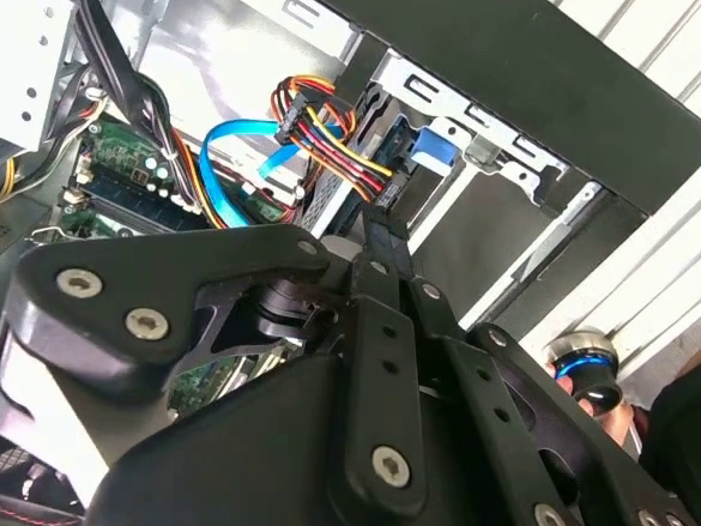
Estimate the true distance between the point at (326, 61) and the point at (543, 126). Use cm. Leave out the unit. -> 19.3
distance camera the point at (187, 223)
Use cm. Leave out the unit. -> 34.6
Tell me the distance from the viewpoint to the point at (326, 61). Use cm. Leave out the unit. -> 31.7
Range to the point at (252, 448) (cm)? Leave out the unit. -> 6.4
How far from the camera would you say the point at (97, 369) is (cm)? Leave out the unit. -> 6.4
